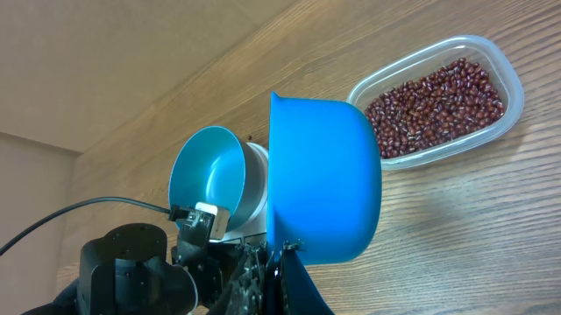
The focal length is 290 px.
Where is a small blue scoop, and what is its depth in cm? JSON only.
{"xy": [324, 175], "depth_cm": 9.1}
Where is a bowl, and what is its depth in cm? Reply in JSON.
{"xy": [206, 171], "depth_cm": 49.2}
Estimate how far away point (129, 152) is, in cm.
78.4
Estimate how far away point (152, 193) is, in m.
0.666
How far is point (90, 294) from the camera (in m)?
0.232
